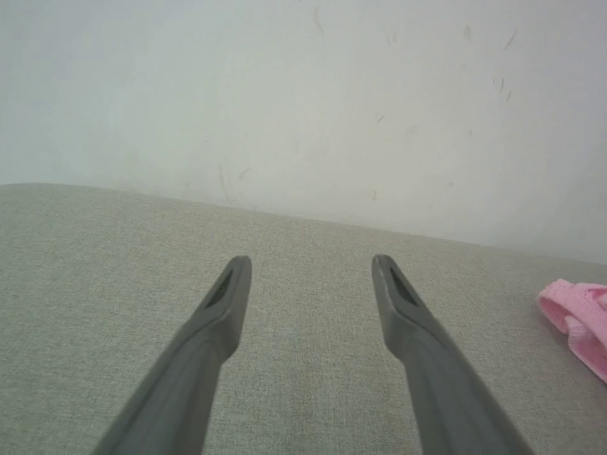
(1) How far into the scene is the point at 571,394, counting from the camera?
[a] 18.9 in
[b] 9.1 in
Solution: [b] 9.1 in
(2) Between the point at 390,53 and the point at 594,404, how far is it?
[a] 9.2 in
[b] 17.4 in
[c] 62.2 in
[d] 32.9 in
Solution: [b] 17.4 in
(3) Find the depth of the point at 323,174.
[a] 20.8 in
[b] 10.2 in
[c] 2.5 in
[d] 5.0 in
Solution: [a] 20.8 in
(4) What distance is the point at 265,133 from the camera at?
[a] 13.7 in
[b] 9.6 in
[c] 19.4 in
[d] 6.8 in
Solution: [c] 19.4 in
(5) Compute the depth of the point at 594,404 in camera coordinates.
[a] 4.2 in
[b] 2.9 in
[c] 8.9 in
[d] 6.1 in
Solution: [c] 8.9 in
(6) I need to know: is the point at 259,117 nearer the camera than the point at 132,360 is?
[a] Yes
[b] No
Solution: [b] No
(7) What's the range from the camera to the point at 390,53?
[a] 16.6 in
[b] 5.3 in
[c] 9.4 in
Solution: [a] 16.6 in
